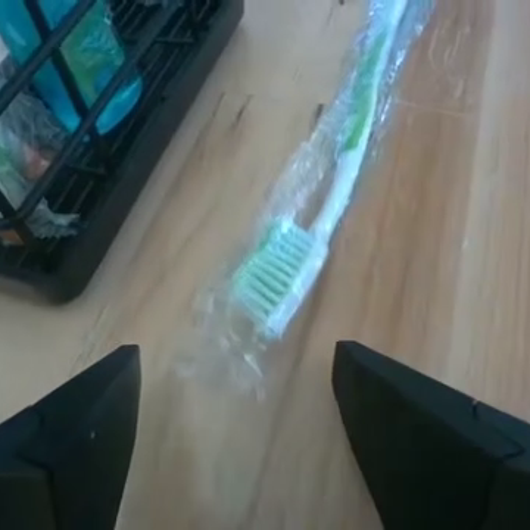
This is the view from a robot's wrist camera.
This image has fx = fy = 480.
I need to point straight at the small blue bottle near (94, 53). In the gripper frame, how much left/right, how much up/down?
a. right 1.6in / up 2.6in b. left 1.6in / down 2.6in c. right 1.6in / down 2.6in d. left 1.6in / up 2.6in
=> d.
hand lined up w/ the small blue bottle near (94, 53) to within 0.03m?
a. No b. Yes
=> a.
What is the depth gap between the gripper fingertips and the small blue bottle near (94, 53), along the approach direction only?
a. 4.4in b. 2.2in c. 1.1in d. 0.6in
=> b.
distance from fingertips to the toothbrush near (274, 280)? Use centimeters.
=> 1.9cm
